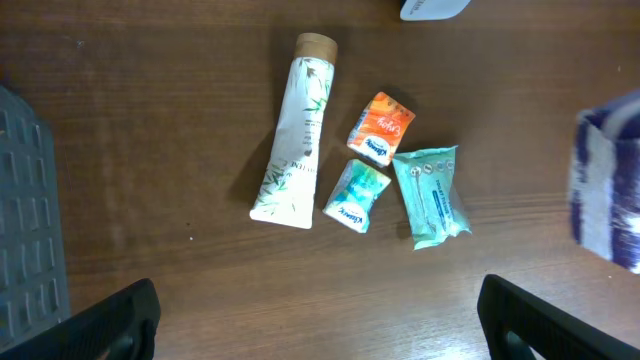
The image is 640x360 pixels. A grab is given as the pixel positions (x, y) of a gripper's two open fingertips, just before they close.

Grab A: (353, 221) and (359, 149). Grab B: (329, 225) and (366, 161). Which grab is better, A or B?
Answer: B

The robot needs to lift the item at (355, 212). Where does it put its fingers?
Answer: [[320, 180], [382, 208]]

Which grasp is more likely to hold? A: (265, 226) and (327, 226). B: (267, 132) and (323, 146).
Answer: B

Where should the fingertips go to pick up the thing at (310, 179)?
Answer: [[265, 127], [327, 130]]

